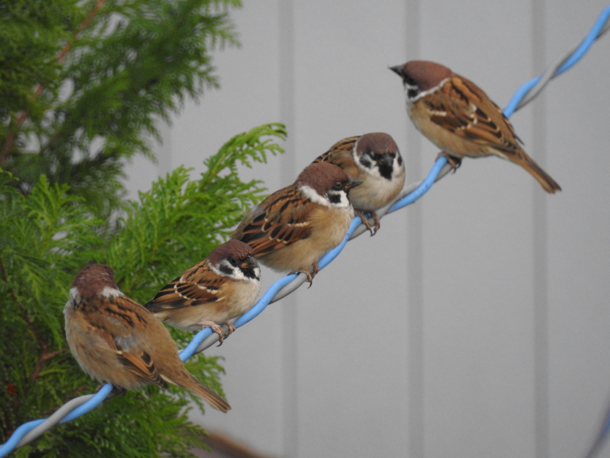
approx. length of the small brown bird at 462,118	13.4 centimetres
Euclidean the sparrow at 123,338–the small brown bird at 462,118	25.5 centimetres
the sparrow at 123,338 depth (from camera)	64.5 centimetres
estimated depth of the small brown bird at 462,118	69.3 centimetres
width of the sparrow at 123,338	5.1 centimetres
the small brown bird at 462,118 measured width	4.6 centimetres
